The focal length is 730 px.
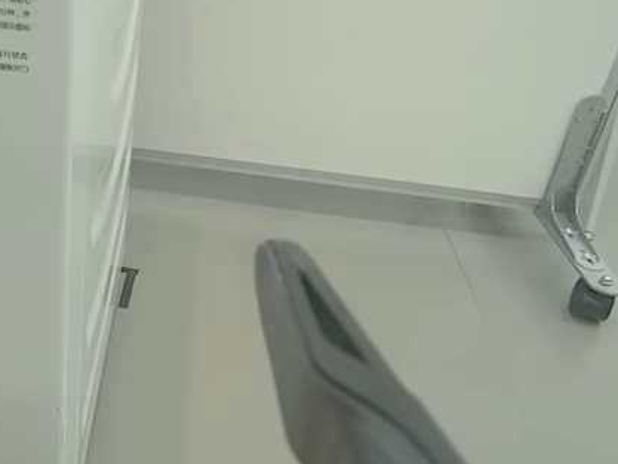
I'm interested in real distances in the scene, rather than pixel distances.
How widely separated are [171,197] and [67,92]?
29.15 inches

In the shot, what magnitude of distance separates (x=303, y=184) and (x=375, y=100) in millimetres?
218

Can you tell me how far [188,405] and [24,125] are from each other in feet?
1.515

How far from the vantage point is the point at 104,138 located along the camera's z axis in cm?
46.0

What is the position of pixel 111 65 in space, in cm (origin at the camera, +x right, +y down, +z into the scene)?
(-12.0, -10.4, 44.5)

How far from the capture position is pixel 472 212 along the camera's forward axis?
1.197 m

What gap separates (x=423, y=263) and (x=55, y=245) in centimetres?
74.5

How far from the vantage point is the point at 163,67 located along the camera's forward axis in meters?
0.932

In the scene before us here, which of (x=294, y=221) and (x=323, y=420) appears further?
(x=294, y=221)

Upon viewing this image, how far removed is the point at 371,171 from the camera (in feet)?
3.465

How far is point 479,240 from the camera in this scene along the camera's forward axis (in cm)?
113.3

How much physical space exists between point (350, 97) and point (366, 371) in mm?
916

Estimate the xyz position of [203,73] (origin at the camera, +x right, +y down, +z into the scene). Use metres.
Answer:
(-0.131, -0.204, 0.943)

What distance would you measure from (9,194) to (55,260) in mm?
44

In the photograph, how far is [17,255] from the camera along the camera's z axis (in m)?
0.357

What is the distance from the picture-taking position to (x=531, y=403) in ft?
2.828

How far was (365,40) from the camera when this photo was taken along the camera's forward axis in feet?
3.075

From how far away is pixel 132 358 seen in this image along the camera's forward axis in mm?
759

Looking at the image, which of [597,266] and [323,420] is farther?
[597,266]

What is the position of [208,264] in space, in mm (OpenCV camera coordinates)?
(-124, 41, 930)
